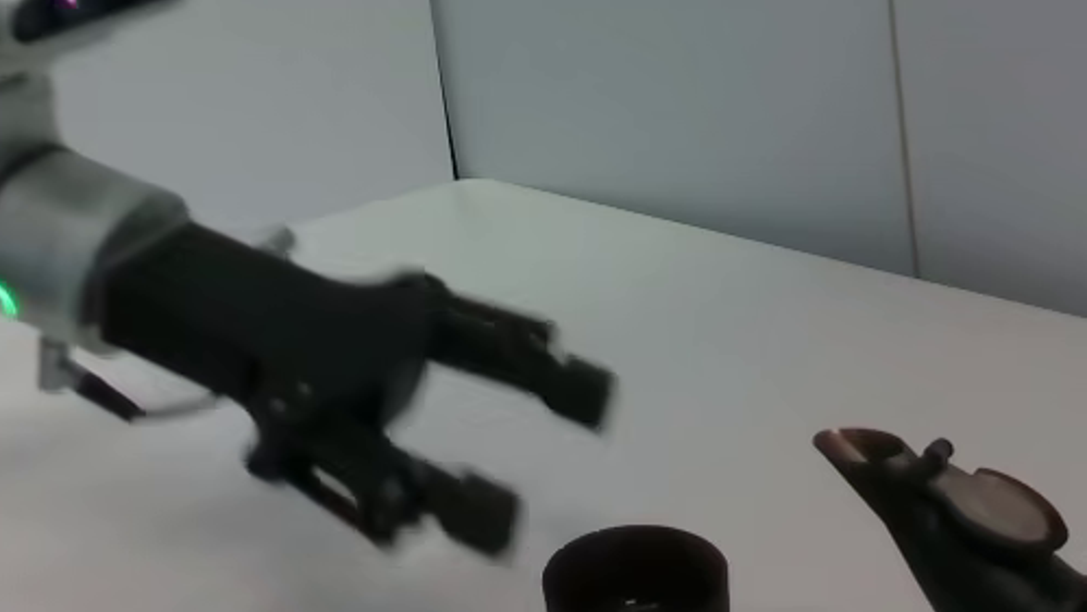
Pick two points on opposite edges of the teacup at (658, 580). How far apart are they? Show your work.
Actual size ≈ 5.0 cm
Opposite edges: (543, 580), (728, 580)
Size in pixels = 728 − 543 = 185 px
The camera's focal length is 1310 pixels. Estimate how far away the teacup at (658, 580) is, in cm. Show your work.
Distance = focal length × actual size / size in pixels = 1310 × 5.0 / 185 = 35.4 cm
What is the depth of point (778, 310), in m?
0.629
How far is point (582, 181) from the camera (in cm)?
86.9
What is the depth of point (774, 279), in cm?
67.2
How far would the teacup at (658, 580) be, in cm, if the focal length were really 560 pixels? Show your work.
Distance = focal length × actual size / size in pixels = 560 × 5.0 / 185 = 15.1 cm
